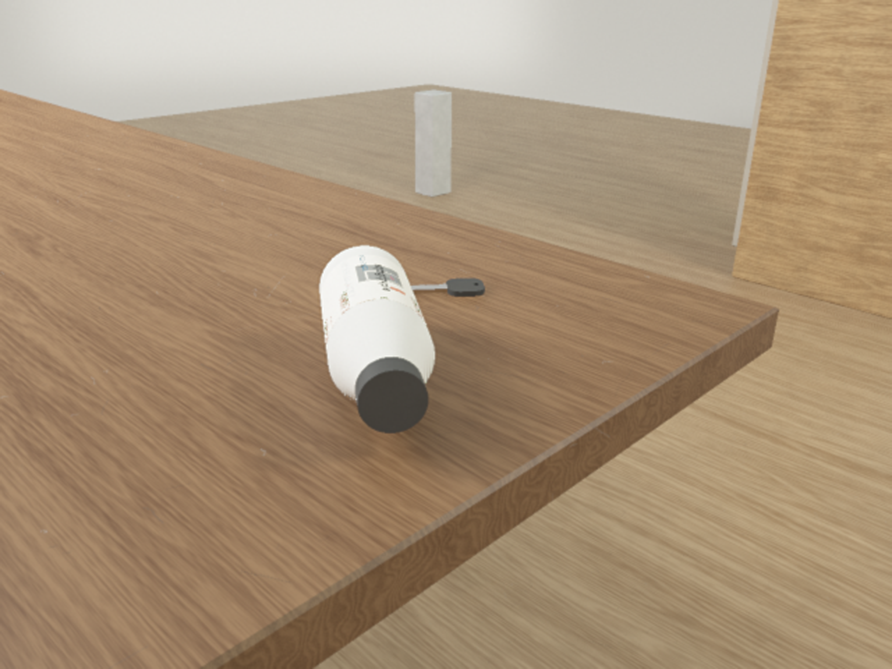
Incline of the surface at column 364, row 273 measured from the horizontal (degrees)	7
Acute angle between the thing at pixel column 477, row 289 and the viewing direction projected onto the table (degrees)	83
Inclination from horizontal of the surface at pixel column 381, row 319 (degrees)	24
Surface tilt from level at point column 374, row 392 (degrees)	90
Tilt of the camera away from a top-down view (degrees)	65
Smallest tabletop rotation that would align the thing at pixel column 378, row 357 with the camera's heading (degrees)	11
